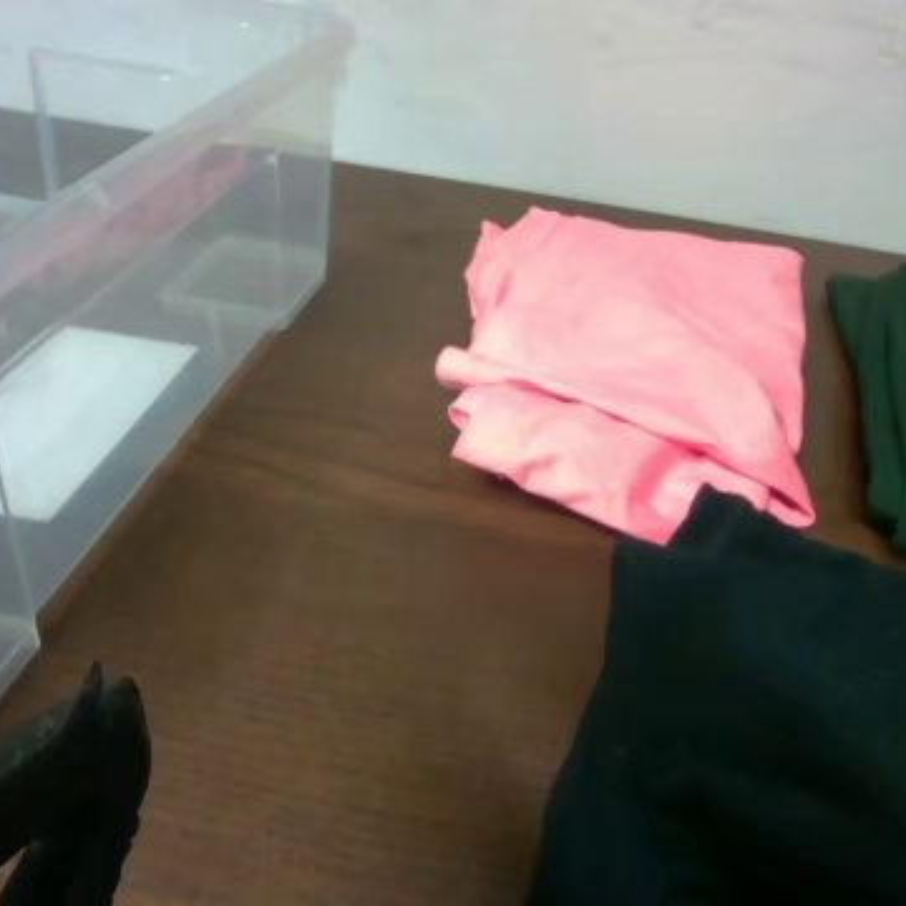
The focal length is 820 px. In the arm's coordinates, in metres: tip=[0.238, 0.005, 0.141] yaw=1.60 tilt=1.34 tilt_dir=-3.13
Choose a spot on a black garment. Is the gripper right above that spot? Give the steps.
Black garment: pixel (748, 791)
Where the gripper would land: below the image
Offset right in the image ~ 0.063 m
Offset up in the image ~ 0.065 m
Image right, in the arm's axes = (cos(yaw), sin(yaw)) = (cos(1.60), sin(1.60)) = (-0.029, 1.000)
Image up, in the arm's axes = (-sin(yaw), cos(yaw)) = (-1.000, -0.029)
Move = offset right * image right + offset up * image up = 0.063 * (-0.029, 1.000) + 0.065 * (-1.000, -0.029) = (-0.067, 0.061) m
New position = tip + move = (0.238, 0.005) + (-0.067, 0.061) = (0.171, 0.066) m
Distance to move = sqrt((-0.067)**2 + 0.061**2) = 0.091 m
Lined up (within 0.02 m)? 0.091 >= 0.02, so no
